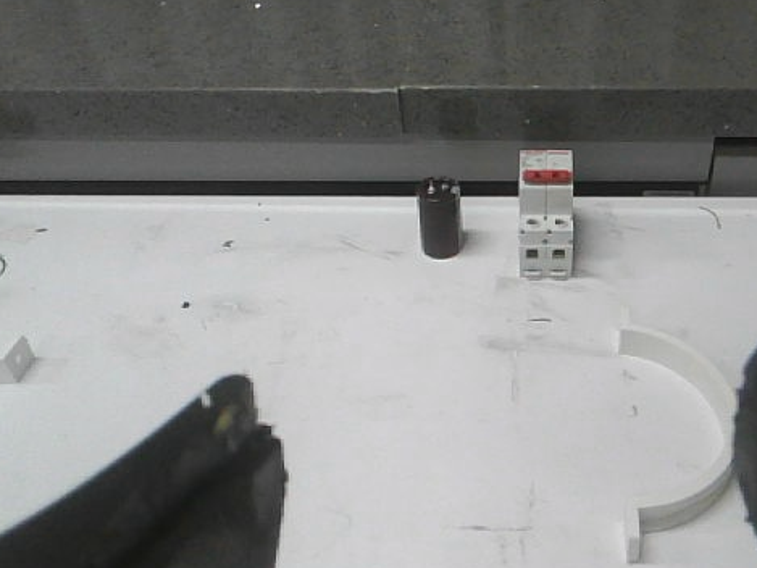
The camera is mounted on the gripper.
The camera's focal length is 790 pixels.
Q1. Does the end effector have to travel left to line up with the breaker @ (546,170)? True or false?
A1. False.

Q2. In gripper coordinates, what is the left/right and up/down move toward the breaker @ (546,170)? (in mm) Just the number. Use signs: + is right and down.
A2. [33, 85]

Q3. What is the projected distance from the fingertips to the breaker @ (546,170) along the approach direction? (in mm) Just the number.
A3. 389

